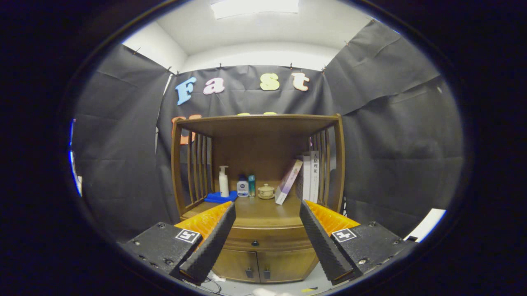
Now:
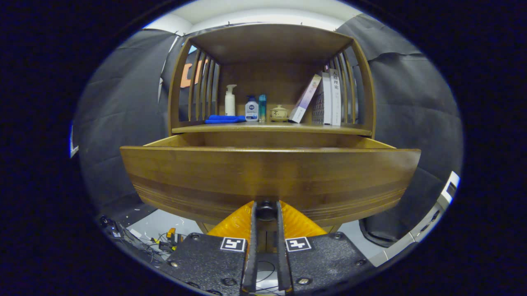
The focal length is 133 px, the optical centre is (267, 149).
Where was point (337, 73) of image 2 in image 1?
[317, 155]
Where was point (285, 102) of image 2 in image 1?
[271, 177]
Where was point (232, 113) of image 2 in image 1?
[226, 192]
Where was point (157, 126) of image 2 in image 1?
[156, 177]
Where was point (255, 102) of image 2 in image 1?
[245, 182]
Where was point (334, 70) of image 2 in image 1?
[315, 153]
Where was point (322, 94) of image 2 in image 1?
[302, 177]
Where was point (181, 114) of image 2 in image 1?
[179, 170]
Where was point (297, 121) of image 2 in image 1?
[280, 204]
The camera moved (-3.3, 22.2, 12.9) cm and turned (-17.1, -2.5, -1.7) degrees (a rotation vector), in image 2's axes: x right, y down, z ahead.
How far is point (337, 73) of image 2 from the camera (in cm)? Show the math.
Same point in image 1: (317, 155)
Lens distortion: too large to triangulate
Estimated depth ≈ 37.3 cm
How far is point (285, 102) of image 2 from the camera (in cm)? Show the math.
Same point in image 1: (271, 177)
Lens distortion: too large to triangulate
Estimated depth ≈ 58.3 cm
